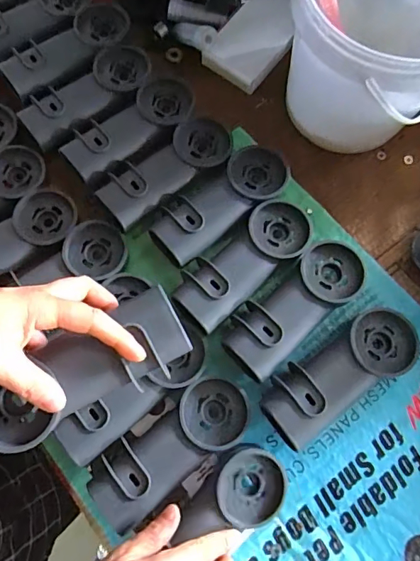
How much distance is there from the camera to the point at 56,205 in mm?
479

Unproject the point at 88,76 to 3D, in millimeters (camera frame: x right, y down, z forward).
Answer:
(-141, -237, 504)

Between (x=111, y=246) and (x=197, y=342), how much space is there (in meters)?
0.14

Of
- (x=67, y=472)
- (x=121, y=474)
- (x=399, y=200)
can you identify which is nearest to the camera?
(x=121, y=474)

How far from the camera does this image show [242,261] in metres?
0.45

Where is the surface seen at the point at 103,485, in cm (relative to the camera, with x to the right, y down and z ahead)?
(-9.4, 18.0, 40.0)

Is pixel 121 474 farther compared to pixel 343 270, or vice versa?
pixel 343 270

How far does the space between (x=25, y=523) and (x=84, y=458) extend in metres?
0.16

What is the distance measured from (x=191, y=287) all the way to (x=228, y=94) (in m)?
0.26

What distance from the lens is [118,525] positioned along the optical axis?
39.3 centimetres

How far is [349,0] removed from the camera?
1.547 ft

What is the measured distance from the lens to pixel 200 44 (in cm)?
51.1

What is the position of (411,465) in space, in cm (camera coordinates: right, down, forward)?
(19.2, 17.6, 44.5)

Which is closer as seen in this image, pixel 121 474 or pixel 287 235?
pixel 121 474

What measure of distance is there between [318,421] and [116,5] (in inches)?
20.36

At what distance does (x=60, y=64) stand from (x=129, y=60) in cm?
7.9

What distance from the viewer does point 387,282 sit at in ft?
1.61

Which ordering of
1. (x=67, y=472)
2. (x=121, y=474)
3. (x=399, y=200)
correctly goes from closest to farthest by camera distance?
(x=121, y=474) < (x=67, y=472) < (x=399, y=200)

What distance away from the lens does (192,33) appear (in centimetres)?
51.8

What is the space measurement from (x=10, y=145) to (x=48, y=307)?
11.16 inches

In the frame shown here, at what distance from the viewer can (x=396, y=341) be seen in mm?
450

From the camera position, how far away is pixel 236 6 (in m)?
0.53

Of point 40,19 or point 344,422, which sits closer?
point 344,422
